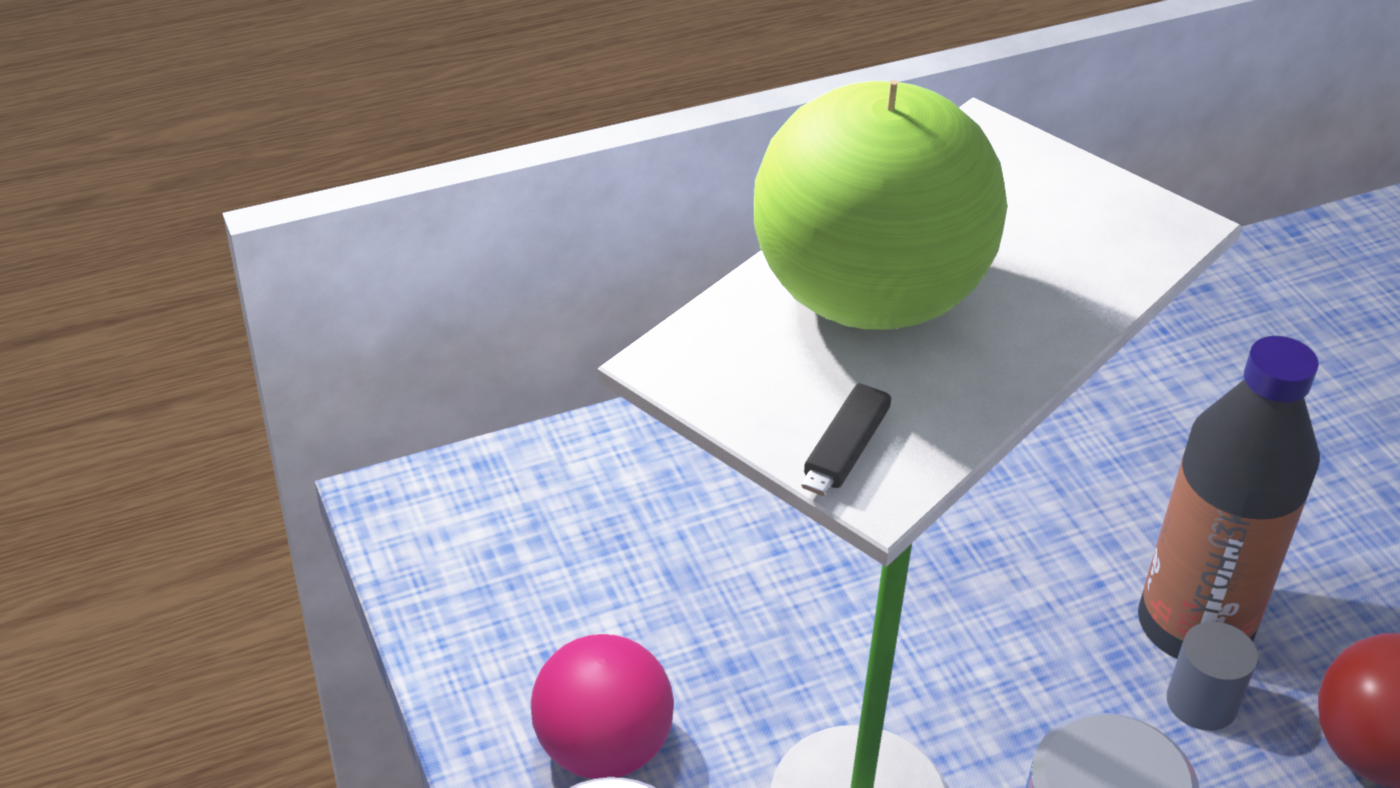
Question: Depth to the bottle at pixel (1235, 500), please.
Answer: Depth: 0.829 m.

Question: Between the ball at pixel (602, 706) and the plug at pixel (845, 439), what's closest to the camera?
Answer: Should be the plug.

Question: In this image, which is closer: the spot at (1135, 577) or the spot at (27, 64)?
Answer: It looks like the spot at (1135, 577) is nearer.

Question: Estimate the distance from the camera to the cylinder at pixel (1211, 676).
Answer: 0.853 m.

Question: Report the depth value at the spot at (1164, 743).
Answer: Estimated at 0.725 m.

